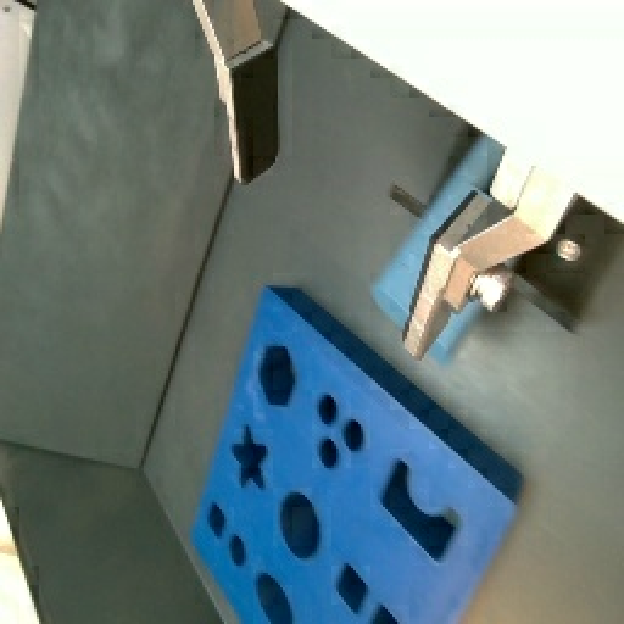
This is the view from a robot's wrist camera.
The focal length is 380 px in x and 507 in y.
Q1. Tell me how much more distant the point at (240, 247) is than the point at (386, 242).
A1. 9.7cm

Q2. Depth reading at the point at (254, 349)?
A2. 35.0cm

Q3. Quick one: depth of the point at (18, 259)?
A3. 41.8cm

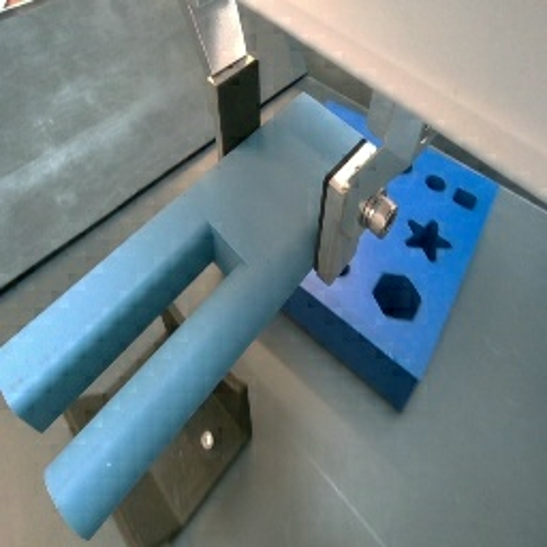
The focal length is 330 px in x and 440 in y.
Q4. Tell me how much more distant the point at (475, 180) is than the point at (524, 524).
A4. 12.1cm

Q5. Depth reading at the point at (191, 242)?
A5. 12.8cm

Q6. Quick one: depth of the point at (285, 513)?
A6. 26.1cm

